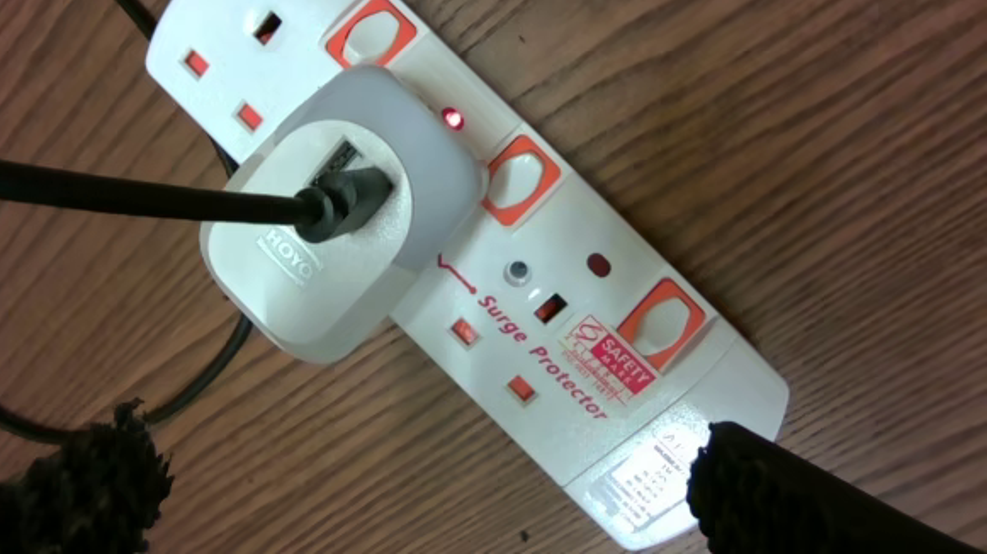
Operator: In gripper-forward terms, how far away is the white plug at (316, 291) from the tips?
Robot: 3.5 cm
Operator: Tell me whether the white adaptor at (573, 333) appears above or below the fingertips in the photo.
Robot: above
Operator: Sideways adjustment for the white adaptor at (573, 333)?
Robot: 3.5 cm to the right
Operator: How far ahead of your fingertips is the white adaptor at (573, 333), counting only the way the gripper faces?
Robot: 5.1 cm
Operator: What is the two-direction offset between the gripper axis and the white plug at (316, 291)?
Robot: 2.7 cm to the left, 1.1 cm up
